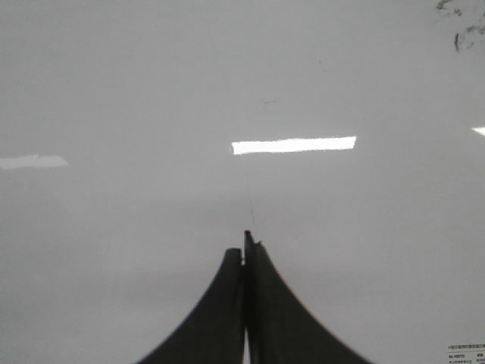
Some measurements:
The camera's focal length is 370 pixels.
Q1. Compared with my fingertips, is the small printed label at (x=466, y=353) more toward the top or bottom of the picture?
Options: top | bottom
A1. bottom

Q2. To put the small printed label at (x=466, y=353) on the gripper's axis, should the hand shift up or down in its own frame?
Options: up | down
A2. down

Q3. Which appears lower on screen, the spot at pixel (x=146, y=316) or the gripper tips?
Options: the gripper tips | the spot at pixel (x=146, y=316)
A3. the spot at pixel (x=146, y=316)

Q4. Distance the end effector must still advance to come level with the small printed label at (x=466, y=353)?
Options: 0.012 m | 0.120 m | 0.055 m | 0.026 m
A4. 0.120 m

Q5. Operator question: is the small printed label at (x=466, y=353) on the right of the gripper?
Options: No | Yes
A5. Yes

